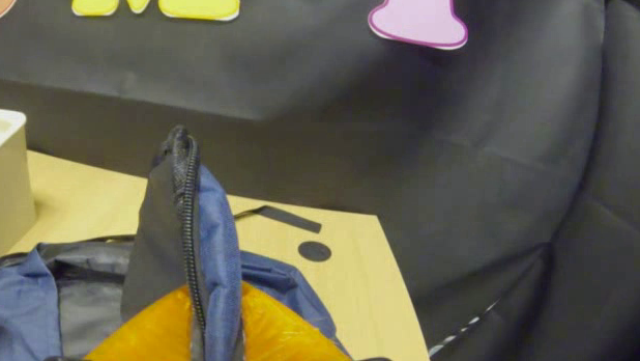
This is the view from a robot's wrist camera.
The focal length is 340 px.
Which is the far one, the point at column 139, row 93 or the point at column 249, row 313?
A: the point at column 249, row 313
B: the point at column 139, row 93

B

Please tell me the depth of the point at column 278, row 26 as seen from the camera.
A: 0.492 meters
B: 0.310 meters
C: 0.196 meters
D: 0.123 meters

A

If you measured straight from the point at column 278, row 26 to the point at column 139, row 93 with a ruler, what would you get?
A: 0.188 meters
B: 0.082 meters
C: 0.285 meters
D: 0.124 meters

C

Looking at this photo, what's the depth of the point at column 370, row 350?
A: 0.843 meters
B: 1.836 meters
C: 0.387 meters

C

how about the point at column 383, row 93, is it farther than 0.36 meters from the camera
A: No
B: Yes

B

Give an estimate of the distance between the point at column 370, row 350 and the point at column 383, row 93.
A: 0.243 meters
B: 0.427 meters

B

